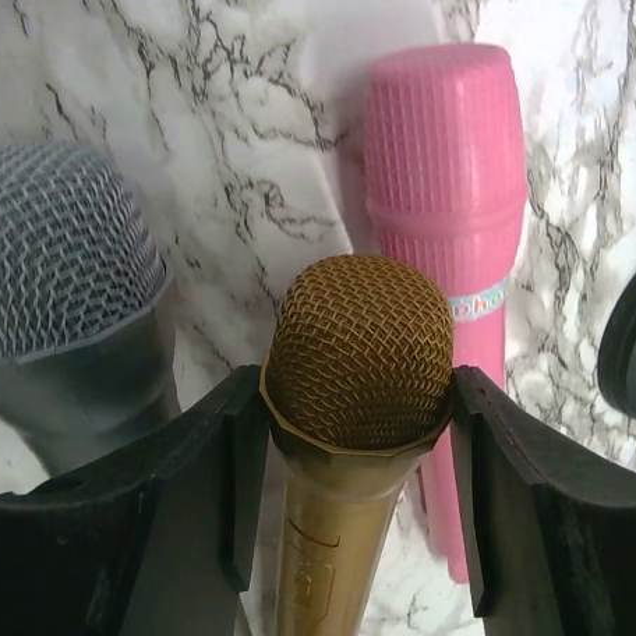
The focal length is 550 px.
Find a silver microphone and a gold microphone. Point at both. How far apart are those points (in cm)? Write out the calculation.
Silver microphone: at (53, 276), depth ≈ 9.8 cm
Gold microphone: at (357, 367), depth ≈ 11.8 cm
Difference across the image ≈ 5.7 cm
Depth difference = 11.8 − 9.8 = 2.0 cm
Straight-line distance = √(difference across the image² + depth difference²) = √(5.7² + 2.0²) = 6.0 cm
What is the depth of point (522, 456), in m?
0.081
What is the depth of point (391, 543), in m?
0.251
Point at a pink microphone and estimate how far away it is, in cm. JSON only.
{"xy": [444, 130], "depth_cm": 12.9}
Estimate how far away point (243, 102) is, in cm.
14.3
